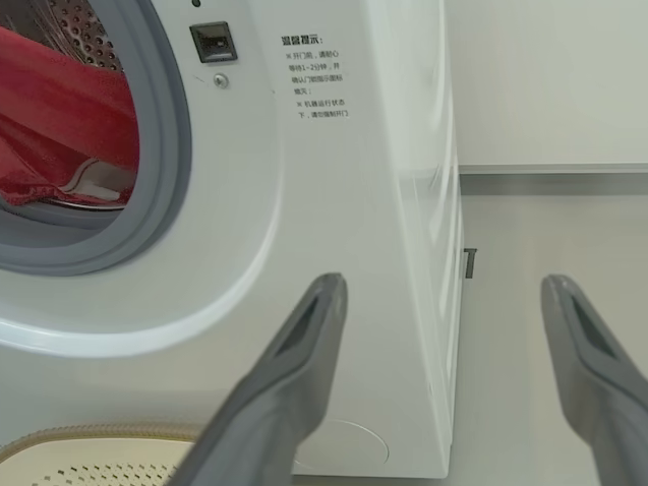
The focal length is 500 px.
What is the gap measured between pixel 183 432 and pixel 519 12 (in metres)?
0.693

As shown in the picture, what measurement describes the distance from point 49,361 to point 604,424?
48.3 cm

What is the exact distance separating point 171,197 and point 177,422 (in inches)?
8.97

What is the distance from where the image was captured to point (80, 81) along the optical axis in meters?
0.369

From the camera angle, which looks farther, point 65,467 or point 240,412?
point 65,467

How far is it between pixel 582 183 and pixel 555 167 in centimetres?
11.9

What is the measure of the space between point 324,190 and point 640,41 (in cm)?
64.6

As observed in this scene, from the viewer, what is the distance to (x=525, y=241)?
0.783m

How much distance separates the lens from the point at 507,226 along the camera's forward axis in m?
0.826

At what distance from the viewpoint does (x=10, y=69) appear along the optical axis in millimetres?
366

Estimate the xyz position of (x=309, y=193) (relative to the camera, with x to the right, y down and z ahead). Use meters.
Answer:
(-0.008, -0.030, 0.309)

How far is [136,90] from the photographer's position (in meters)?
0.314

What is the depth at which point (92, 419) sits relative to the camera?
50.2 cm

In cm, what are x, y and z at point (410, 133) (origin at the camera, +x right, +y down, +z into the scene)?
(5.7, -7.3, 33.4)

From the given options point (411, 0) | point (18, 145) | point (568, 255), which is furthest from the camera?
point (568, 255)

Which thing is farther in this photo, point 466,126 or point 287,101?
point 466,126

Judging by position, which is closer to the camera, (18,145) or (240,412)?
(240,412)

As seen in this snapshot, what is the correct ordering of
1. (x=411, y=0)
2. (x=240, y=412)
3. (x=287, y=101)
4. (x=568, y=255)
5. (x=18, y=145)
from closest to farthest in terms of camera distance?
(x=240, y=412) < (x=287, y=101) < (x=411, y=0) < (x=18, y=145) < (x=568, y=255)

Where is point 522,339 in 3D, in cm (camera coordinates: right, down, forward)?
(25.8, 12.5, 61.5)

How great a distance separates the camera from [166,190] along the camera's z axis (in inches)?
13.86

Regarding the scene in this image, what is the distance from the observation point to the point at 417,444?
0.431 m

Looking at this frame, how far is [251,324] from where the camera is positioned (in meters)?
0.381

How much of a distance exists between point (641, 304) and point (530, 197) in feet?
1.080
